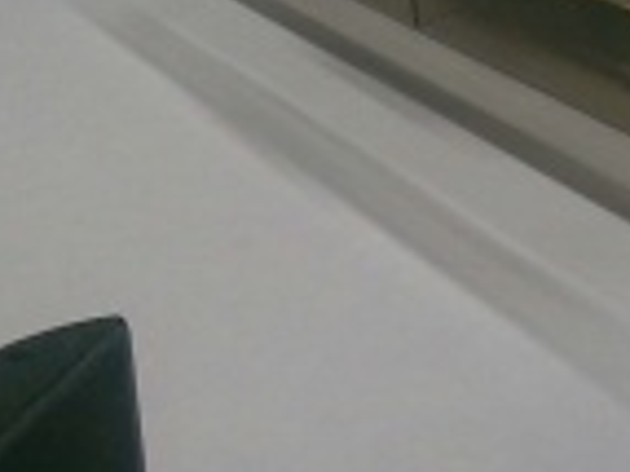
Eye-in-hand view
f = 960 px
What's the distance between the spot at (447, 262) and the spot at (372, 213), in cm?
Approx. 2.7 centimetres
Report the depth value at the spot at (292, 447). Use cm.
Approx. 18.2 centimetres
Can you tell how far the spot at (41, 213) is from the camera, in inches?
Approx. 10.1 inches
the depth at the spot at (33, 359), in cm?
Approx. 8.6 centimetres
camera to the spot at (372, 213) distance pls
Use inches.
Approx. 9.3 inches
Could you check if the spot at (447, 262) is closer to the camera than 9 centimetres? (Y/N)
N
